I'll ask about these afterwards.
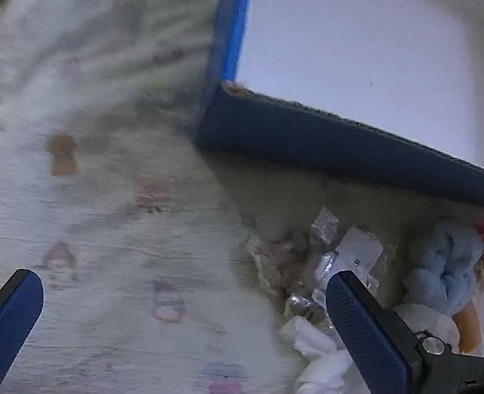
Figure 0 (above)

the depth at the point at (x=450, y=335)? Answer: ~19.8 cm.
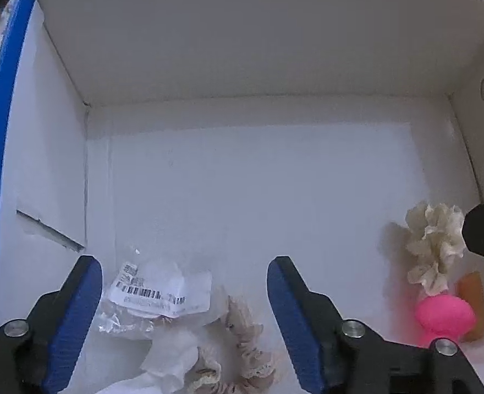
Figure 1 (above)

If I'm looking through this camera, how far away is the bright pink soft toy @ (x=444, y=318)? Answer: ~17.8 cm.
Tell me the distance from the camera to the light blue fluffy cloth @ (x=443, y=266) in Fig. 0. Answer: ~22.2 cm.
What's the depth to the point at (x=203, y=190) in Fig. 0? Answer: ~21.4 cm.
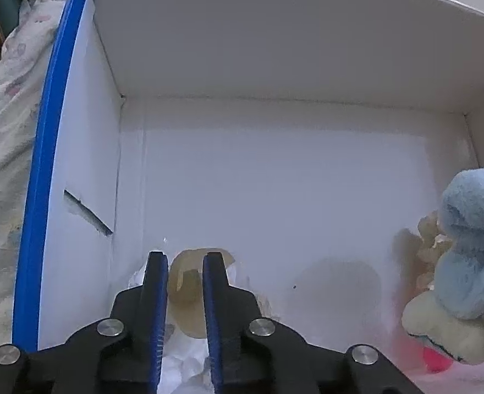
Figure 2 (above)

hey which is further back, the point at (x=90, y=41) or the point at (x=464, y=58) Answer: The point at (x=464, y=58).
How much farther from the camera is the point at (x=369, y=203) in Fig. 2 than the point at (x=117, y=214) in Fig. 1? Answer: 3.3 cm.
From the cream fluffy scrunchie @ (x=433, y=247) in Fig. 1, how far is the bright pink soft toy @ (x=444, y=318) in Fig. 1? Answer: ~4.8 cm.
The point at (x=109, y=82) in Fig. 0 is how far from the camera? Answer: ~21.1 cm.
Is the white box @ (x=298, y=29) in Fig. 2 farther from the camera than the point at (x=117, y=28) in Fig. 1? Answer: Yes.
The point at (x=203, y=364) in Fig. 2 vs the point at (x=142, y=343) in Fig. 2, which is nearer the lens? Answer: The point at (x=142, y=343) in Fig. 2.
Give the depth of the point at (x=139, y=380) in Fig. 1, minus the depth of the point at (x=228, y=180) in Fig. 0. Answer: -7.1 cm.
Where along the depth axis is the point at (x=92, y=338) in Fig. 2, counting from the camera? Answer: ~7.1 cm.
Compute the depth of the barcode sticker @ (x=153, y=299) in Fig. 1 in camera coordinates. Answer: ~16.9 cm.
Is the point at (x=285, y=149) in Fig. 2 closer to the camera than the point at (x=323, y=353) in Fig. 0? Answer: No.
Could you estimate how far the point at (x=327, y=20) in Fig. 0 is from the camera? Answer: ~24.5 cm.
